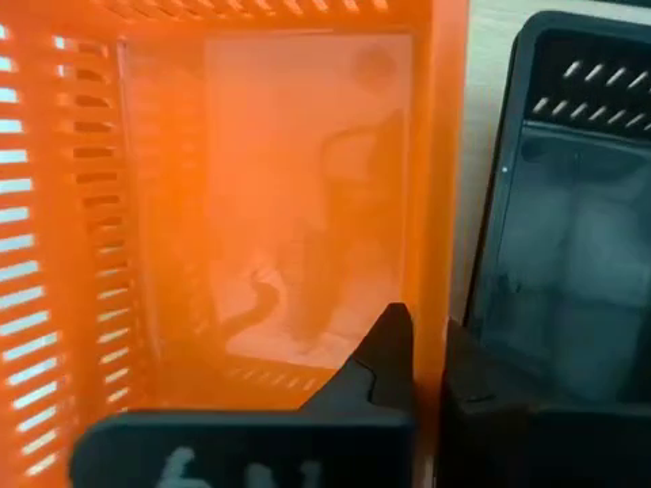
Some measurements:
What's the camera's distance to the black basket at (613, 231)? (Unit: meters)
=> about 0.212m
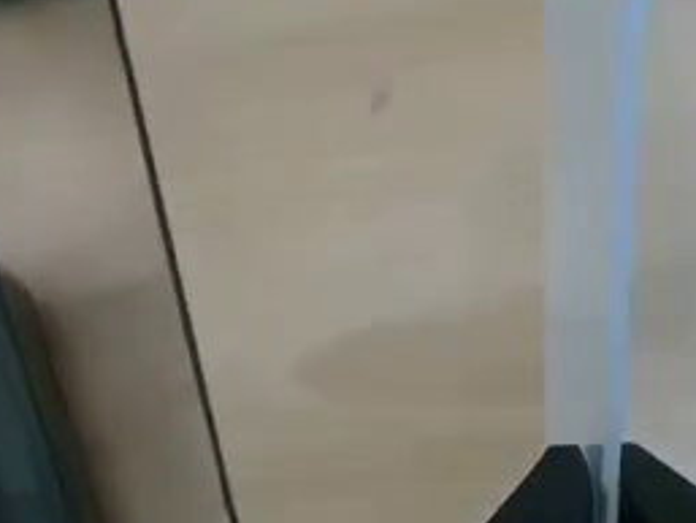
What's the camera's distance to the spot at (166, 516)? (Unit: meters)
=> about 0.284m
